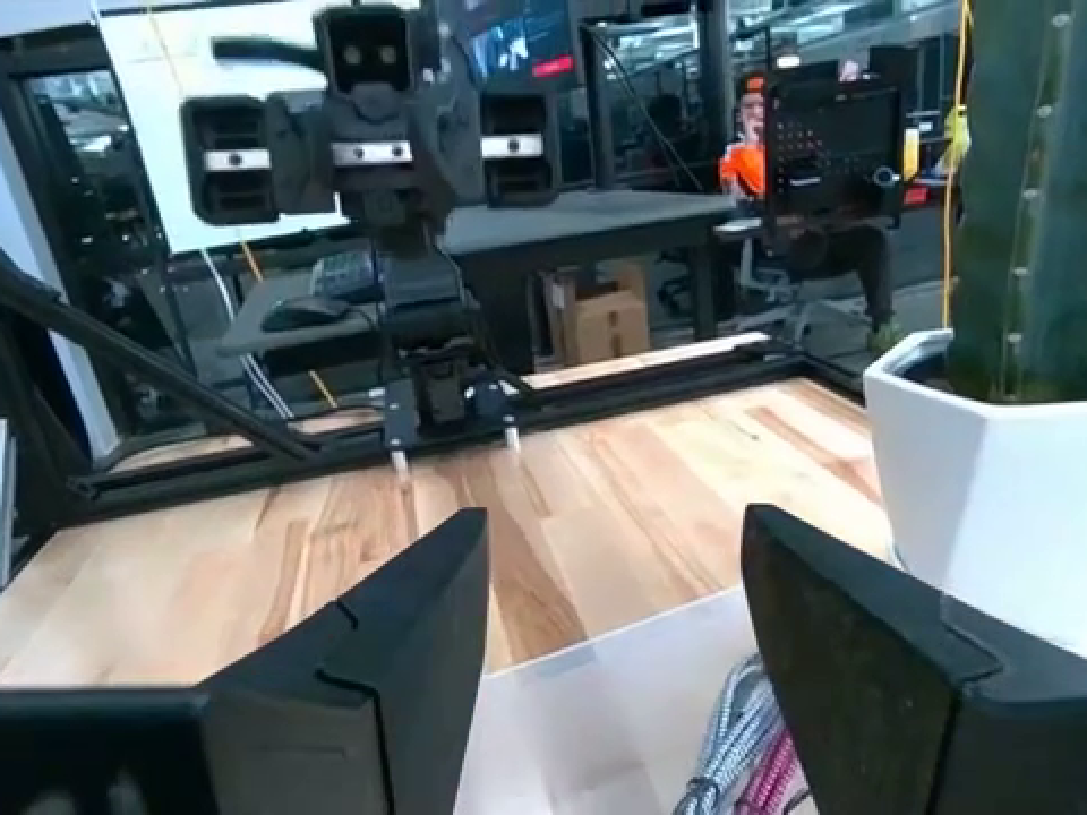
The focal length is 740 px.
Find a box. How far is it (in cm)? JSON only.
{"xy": [594, 306], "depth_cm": 345.2}
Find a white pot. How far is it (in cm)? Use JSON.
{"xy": [1042, 494], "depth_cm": 30.7}
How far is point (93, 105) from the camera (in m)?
3.12
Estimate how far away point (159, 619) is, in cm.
49.7
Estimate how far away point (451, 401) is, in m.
0.70
